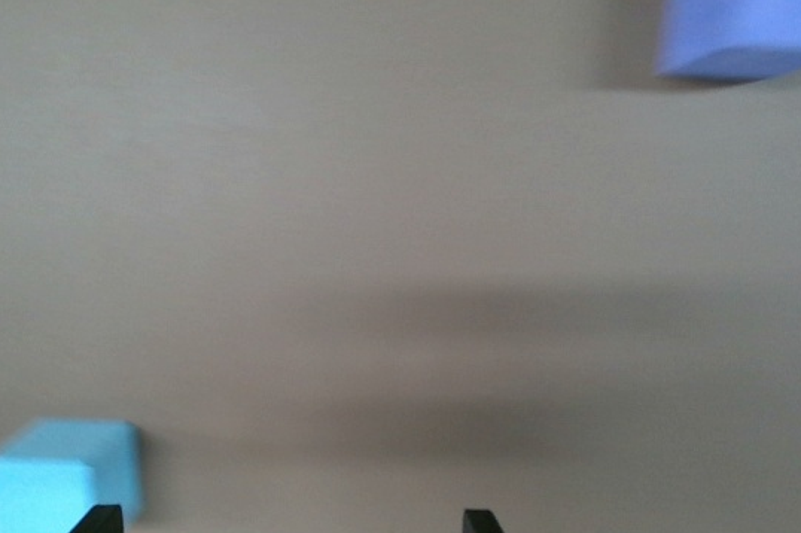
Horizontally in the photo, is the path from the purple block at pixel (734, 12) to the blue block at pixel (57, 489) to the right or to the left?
Left
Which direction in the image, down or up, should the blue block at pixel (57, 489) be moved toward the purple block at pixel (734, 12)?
Up
